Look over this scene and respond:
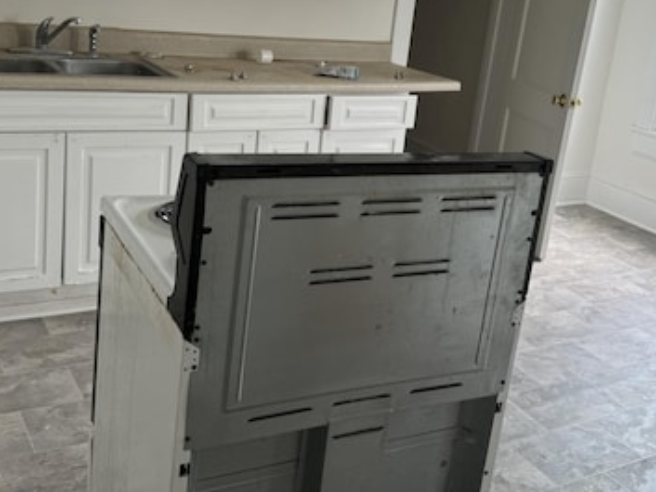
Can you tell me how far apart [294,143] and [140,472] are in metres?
1.97

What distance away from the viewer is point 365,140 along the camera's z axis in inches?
141

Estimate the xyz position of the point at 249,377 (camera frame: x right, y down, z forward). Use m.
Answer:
(-0.13, 0.22, 1.41)

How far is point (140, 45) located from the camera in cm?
353

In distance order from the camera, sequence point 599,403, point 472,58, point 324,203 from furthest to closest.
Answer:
point 472,58 → point 599,403 → point 324,203

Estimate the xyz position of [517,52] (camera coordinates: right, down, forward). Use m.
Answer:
(1.03, -1.05, 4.40)

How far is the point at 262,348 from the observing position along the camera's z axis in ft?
4.58

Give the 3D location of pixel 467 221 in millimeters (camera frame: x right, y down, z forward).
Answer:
(252, -44, 1491)

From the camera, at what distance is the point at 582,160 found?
5.22 metres

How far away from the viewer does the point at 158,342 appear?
147 cm

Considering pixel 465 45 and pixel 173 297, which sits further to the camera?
pixel 465 45

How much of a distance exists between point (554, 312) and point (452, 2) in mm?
2595

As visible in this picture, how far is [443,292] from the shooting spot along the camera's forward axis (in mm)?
1533

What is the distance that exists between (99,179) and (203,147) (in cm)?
40

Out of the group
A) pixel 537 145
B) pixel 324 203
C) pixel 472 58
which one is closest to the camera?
pixel 324 203

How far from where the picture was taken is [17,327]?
3.11 m

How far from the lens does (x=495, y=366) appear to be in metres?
1.67

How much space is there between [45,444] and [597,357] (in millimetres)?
2067

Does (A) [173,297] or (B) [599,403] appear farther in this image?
(B) [599,403]

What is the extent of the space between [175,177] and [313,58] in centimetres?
111

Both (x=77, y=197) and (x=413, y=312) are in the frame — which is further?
(x=77, y=197)

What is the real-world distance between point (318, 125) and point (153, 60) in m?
0.74

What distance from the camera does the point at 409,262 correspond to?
1.47m
